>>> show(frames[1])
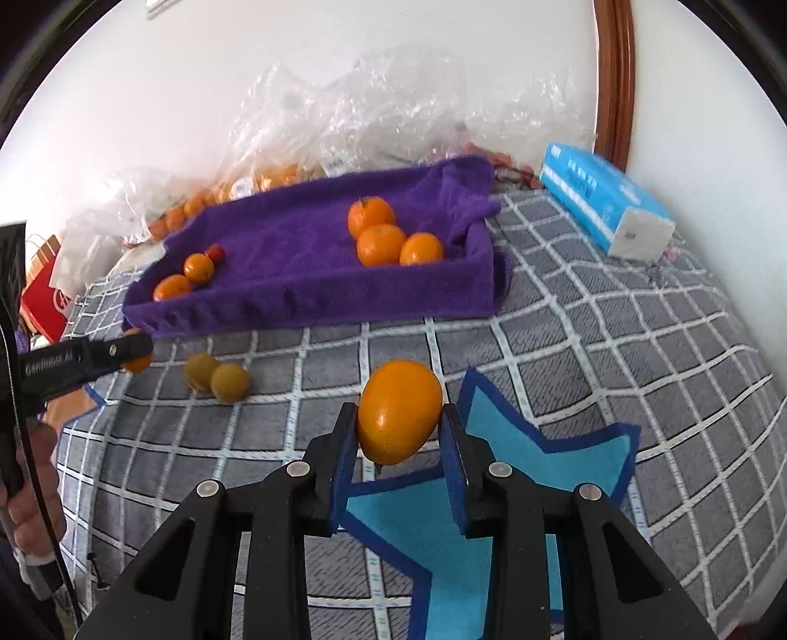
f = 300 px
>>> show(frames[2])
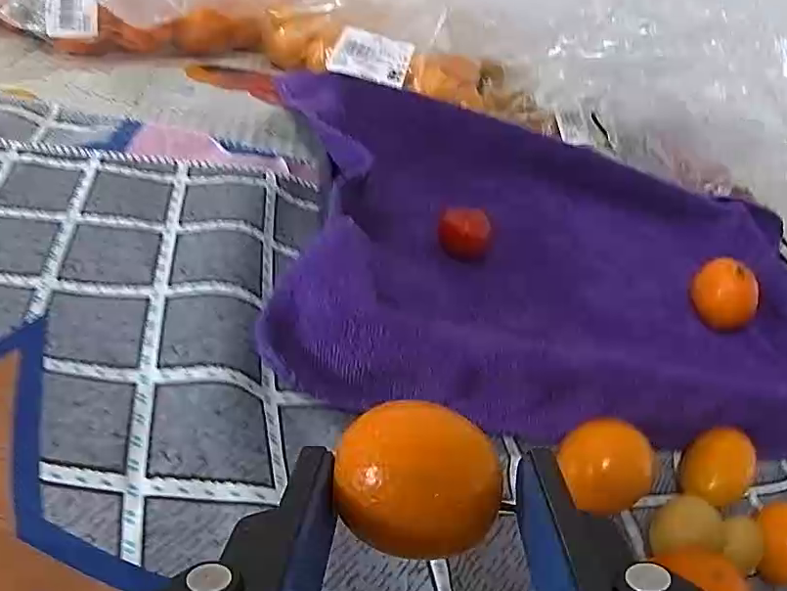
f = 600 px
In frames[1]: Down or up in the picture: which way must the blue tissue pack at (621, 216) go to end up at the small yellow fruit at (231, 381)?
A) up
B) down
B
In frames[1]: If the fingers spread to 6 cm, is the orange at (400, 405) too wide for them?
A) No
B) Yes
A
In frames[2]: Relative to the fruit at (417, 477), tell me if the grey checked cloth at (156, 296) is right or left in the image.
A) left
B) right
A
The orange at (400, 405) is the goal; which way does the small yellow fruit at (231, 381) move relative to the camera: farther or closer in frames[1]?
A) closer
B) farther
A
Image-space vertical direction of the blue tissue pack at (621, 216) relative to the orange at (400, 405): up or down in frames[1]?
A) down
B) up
B
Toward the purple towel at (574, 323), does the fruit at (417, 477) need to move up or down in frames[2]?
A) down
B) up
B
